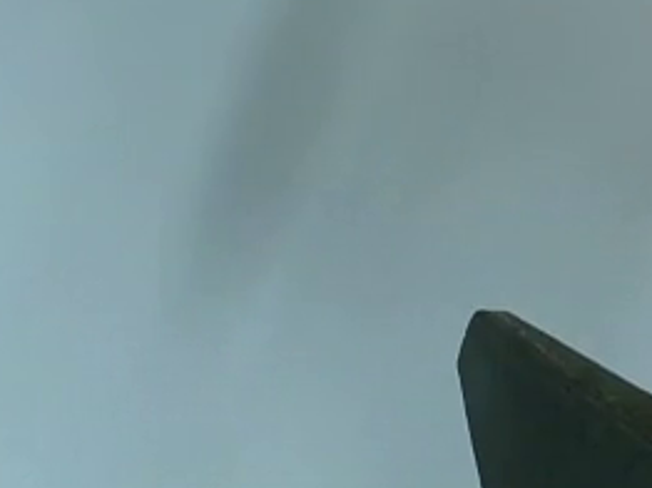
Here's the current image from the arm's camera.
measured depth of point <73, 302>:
37.5 cm.
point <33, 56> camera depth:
39.8 cm.
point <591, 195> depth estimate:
39.0 cm.
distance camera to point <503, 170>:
39.0 cm.
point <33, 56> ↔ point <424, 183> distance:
16.7 cm.
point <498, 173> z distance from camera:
39.0 cm.
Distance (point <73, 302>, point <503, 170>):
17.4 cm.
